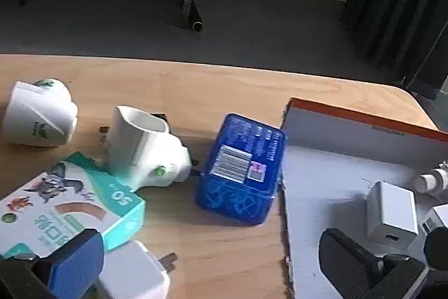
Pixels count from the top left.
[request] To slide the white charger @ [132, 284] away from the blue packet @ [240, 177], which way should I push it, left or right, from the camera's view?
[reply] Left
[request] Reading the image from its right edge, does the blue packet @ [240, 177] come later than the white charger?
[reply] No
